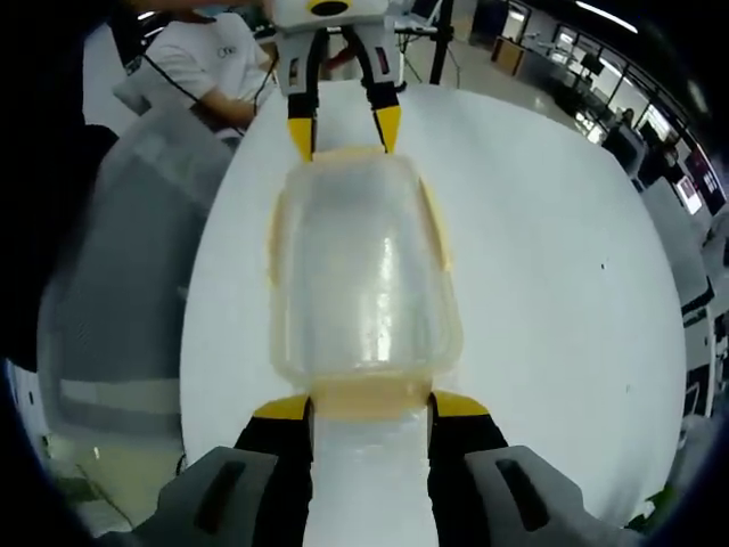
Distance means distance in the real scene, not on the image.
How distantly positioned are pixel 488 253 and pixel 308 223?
0.643 feet

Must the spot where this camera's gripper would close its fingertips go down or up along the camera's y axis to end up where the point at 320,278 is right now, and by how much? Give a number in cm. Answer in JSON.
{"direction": "up", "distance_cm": 5.7}

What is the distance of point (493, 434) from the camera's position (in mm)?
62

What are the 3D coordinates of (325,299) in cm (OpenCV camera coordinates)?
(-3.3, 1.4, 18.7)

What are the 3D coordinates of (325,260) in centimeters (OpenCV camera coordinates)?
(-3.6, -1.7, 20.0)

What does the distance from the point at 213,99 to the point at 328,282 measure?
672 mm

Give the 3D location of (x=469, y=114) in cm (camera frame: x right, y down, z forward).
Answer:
(20.8, -33.9, 37.5)

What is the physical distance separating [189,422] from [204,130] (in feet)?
1.312

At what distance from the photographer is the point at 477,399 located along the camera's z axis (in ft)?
0.630

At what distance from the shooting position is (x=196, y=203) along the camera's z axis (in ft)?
0.882

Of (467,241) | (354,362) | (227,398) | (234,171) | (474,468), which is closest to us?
(474,468)

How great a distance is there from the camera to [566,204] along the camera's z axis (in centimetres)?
29.7

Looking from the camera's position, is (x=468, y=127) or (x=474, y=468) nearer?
(x=474, y=468)

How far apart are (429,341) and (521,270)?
160 mm

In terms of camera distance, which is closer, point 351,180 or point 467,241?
point 351,180

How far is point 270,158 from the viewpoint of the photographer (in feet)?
0.989

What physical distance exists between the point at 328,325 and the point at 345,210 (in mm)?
106

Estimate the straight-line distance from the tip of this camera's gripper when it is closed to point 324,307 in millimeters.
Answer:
80

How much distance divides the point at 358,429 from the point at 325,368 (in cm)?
7.2

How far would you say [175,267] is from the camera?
24.0 cm

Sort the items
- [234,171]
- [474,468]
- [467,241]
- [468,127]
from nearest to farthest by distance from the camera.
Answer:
1. [474,468]
2. [467,241]
3. [234,171]
4. [468,127]

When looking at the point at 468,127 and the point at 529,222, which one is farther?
the point at 468,127

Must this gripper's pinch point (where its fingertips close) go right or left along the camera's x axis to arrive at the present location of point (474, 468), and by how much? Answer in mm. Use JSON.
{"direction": "right", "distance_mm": 18}

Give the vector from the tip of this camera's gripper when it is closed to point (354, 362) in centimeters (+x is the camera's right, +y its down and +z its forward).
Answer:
(-2.1, 0.3, 3.8)

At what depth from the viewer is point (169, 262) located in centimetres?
23.0

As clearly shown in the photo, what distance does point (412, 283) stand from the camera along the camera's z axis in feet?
0.620

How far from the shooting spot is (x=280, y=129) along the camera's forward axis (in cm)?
33.2
